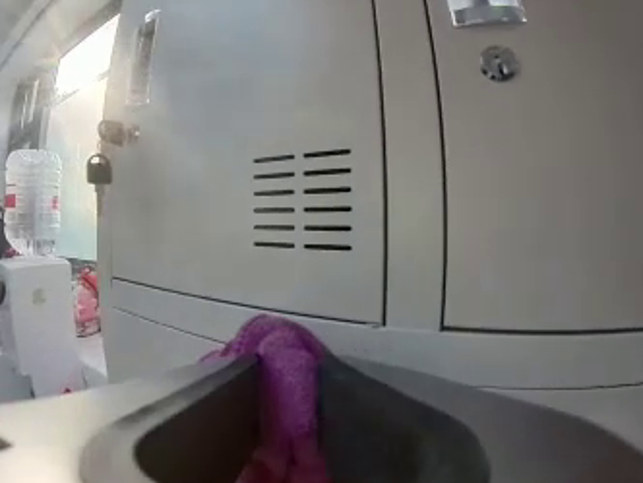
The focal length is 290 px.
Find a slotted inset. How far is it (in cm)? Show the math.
Location: (301, 193)
Edges: (303, 152), (303, 249)
Span in the image = 249 - 152 = 97 px
True span ≈ 5.8 cm
Depth = focal length * true span / span in the image = 290 * 5.8 / 97 = 17.3 cm
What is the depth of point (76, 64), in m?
1.922
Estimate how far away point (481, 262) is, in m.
0.130
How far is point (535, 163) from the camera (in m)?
0.120
